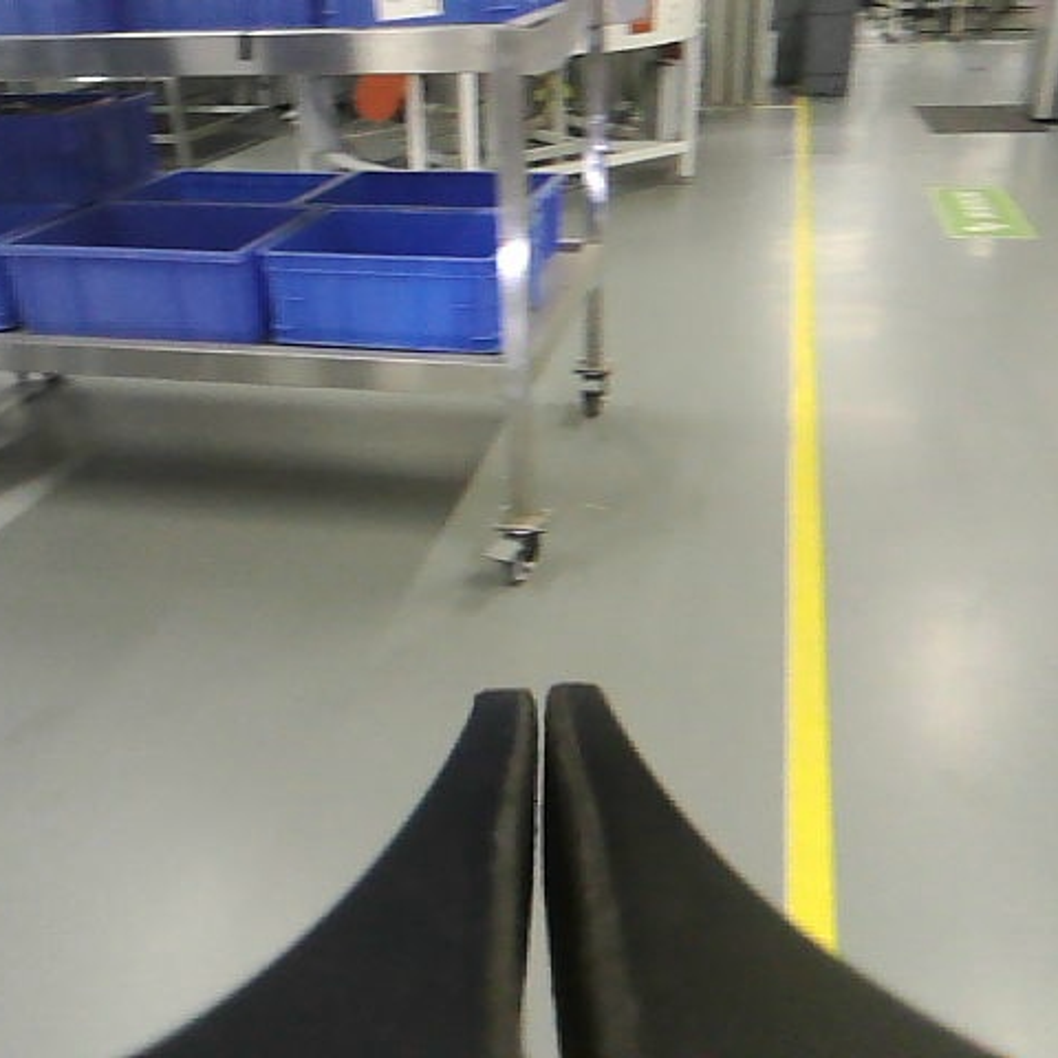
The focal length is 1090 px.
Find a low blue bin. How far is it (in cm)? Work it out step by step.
Position in the image: (192, 186)
Edge pixels: (142, 185), (323, 189)
Span in pixels = sqrt((323 - 142)^2 + (189 - 185)^2) = 181 px
Physical span ≈ 39.9 cm
Depth = focal length * physical span / span in pixels = 1090 * 39.9 / 181 = 240.3 cm
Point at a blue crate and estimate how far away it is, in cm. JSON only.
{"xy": [124, 270], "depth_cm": 193.1}
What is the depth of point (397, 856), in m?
0.081
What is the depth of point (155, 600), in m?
1.941
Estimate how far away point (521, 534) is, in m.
1.916
